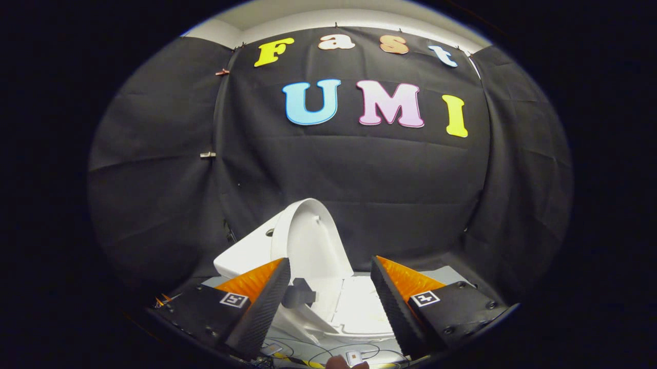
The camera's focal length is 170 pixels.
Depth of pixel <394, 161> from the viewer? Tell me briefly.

Looks like 0.819 metres.

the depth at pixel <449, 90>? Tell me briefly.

Depth: 0.626 metres.

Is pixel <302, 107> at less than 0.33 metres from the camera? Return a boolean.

False

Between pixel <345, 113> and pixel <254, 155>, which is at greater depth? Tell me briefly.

Pixel <254, 155> is the more distant one.

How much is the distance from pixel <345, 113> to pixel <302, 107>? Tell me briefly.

I'd say 0.241 metres.

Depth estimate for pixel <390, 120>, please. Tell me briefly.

Pixel <390, 120> sits about 0.766 metres away.

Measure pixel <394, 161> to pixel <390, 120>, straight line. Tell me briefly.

Roughly 0.251 metres in a straight line.

